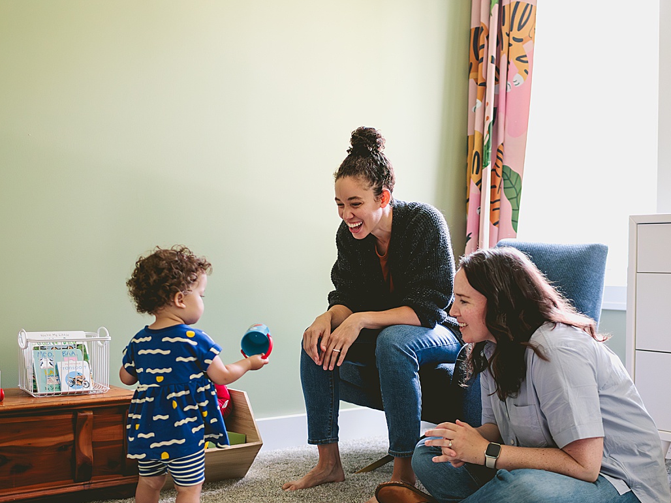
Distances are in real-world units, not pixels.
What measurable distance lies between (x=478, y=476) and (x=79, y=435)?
98 centimetres

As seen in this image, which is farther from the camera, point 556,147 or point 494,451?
point 556,147

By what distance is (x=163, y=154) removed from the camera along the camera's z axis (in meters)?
2.30

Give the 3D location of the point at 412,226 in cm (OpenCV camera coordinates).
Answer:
(22, -7, 201)

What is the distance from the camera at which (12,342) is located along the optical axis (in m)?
2.02

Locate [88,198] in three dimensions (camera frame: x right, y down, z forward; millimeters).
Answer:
(-736, -159, 2160)

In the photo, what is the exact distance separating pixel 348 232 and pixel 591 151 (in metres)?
1.19

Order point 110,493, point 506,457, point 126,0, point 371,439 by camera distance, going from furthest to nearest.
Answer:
point 371,439 > point 126,0 > point 110,493 > point 506,457

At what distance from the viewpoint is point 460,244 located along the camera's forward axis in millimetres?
3016

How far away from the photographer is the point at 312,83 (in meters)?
2.62

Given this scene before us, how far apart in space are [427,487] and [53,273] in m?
1.23

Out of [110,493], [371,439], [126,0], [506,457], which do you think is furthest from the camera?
[371,439]

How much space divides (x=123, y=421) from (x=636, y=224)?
1.53m

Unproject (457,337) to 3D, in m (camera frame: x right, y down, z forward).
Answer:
(0.35, 0.25, 2.02)

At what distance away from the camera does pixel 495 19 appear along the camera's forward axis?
9.49ft

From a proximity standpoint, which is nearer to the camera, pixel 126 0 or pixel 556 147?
pixel 126 0

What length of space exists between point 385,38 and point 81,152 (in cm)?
127

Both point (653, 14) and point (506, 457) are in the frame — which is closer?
point (506, 457)

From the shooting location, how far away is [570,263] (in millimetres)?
2030

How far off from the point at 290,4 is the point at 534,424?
1766 mm

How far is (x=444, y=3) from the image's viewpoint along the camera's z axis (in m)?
2.97

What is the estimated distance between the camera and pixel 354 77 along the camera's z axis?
2.72 m

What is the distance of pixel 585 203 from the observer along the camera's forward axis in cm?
277
